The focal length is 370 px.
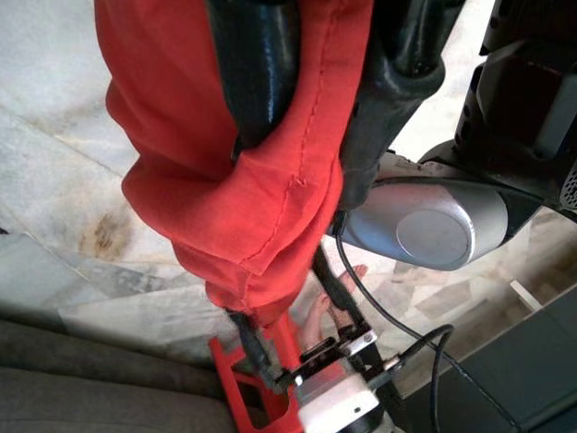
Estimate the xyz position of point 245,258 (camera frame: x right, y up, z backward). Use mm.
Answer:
(-10, -10, -85)

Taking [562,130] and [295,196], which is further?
[562,130]

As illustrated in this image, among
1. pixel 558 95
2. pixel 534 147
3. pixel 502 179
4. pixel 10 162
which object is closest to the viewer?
pixel 558 95

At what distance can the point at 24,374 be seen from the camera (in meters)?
0.85

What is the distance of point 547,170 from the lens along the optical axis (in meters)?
0.22

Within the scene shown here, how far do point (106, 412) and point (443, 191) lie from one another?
3.262 ft

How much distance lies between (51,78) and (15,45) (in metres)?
0.07

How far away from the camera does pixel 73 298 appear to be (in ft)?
3.43

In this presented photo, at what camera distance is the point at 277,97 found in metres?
0.06

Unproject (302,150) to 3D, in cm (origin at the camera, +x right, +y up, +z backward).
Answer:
(0.2, 1.1, -6.1)

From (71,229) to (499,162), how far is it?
961mm

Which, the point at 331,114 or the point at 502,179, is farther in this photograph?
the point at 502,179

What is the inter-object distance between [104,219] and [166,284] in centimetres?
30.0

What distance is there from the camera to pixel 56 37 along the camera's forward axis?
2.213 ft

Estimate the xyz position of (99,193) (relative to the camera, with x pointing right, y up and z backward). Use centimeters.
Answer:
(-45.6, 5.5, -88.3)

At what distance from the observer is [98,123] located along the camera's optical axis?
78.6 centimetres

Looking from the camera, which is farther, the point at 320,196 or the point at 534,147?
the point at 534,147

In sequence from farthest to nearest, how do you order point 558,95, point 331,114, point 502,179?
1. point 502,179
2. point 558,95
3. point 331,114

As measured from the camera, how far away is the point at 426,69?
0.200 feet

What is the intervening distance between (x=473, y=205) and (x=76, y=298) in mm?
1106

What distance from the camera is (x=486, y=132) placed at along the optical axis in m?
0.25

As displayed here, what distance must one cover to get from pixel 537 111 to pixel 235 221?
19.8 cm

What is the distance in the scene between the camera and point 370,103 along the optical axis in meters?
0.06
